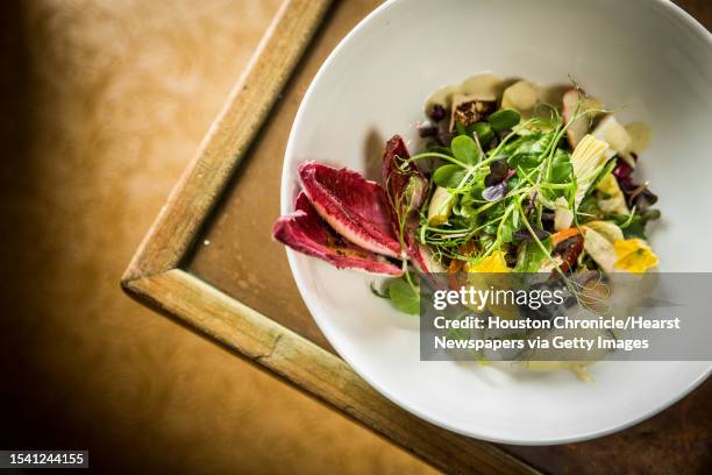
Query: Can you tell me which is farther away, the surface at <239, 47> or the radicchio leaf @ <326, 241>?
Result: The surface at <239, 47>
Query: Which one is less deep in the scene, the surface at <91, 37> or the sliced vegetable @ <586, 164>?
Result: The sliced vegetable @ <586, 164>
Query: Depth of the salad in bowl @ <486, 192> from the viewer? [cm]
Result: Approx. 49.7 cm
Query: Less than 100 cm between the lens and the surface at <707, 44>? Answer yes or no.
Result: Yes
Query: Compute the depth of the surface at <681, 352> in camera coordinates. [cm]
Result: Approx. 51.7 cm
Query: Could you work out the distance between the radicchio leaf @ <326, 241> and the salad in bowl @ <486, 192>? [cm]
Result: Approx. 9.8 cm
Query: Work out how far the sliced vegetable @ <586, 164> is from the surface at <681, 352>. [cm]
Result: Approx. 12.8 cm
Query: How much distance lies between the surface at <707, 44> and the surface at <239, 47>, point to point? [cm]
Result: Approx. 30.1 cm
